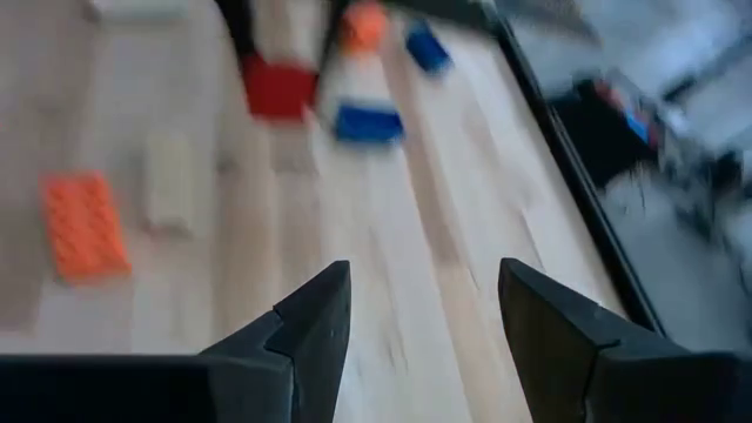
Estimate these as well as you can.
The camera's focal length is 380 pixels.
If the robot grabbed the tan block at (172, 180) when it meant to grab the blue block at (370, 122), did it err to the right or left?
Left.
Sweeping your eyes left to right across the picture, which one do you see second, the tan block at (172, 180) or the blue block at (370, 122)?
The blue block.
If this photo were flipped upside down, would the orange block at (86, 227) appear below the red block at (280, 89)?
No.
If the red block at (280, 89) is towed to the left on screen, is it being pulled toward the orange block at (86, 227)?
Yes.
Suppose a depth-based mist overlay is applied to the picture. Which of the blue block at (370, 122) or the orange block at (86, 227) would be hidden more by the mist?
The blue block.
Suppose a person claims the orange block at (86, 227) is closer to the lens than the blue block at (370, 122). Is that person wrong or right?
Right.
